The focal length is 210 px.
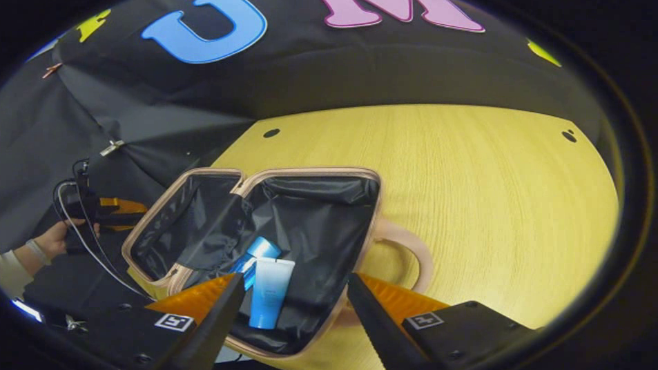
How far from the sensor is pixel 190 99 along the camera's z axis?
49.8 centimetres

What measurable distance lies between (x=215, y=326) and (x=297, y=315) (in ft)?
0.597

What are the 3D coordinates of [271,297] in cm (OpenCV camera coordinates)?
(-6.6, 15.5, 21.4)

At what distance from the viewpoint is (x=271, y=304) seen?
208 millimetres

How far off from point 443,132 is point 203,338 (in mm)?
513

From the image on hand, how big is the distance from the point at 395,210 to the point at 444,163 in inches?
5.97

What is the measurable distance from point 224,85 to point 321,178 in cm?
54.4

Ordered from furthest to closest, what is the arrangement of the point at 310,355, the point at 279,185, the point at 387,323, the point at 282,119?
the point at 282,119
the point at 279,185
the point at 310,355
the point at 387,323

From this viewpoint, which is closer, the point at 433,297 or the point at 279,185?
the point at 433,297

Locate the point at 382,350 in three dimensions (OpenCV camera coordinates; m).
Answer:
(0.033, 0.086, 0.064)

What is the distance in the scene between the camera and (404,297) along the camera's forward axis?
0.333 feet

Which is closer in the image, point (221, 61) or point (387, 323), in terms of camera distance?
point (387, 323)

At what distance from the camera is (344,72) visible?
47.9 cm

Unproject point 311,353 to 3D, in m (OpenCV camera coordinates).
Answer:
(-0.006, 0.229, 0.169)

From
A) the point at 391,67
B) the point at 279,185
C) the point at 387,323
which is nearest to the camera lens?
the point at 387,323

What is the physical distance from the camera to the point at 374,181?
279 mm

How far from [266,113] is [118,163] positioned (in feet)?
1.889

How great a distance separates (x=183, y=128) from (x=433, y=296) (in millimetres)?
804

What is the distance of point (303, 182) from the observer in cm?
31.3

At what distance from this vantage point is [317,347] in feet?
0.575

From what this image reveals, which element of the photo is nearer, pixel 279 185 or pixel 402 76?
pixel 279 185

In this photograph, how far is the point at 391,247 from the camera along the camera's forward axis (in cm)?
25.9

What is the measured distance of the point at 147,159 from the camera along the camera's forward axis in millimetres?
507
